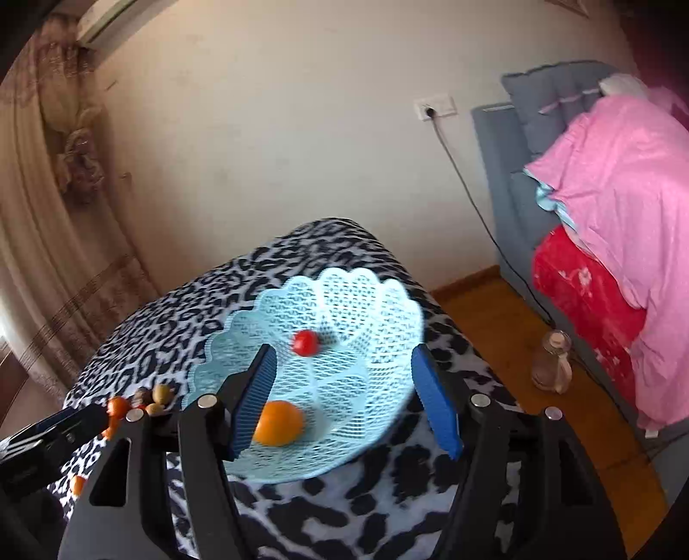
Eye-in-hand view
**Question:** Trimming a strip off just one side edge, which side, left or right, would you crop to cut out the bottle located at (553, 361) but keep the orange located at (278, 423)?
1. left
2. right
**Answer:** 2

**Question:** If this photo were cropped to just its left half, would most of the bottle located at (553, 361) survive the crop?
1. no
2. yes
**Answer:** 1

